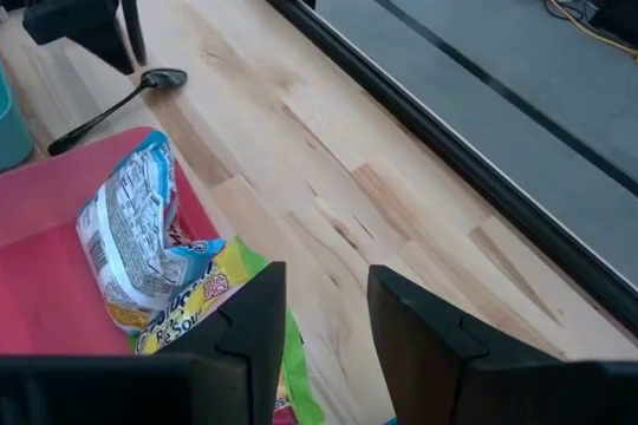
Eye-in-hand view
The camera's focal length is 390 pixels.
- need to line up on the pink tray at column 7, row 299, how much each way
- 23.3cm left; 11.1cm down
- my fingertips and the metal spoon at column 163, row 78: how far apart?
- 39.3cm
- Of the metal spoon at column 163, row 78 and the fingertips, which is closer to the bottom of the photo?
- the fingertips
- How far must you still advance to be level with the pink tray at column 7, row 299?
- 15.9cm
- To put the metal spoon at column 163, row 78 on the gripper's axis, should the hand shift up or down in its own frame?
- up
